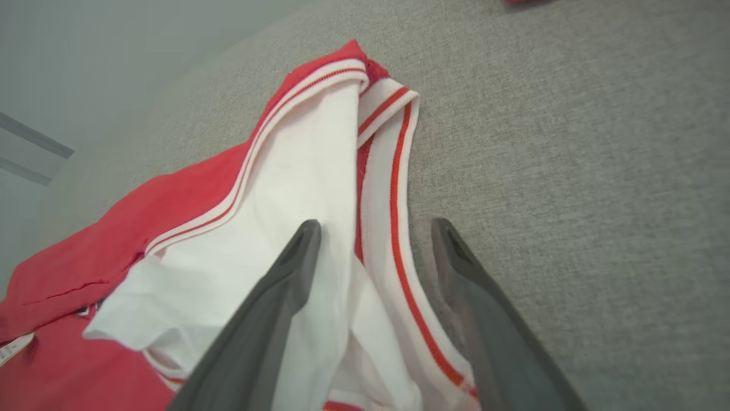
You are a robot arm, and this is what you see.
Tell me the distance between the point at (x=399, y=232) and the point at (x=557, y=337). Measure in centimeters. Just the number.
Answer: 6.2
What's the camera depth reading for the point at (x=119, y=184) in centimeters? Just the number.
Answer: 27.0
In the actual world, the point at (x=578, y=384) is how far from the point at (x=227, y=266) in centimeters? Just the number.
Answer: 13.3
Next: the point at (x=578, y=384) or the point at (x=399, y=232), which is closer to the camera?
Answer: point at (x=578, y=384)
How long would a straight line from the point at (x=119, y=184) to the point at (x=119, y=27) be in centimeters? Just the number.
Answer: 53.2
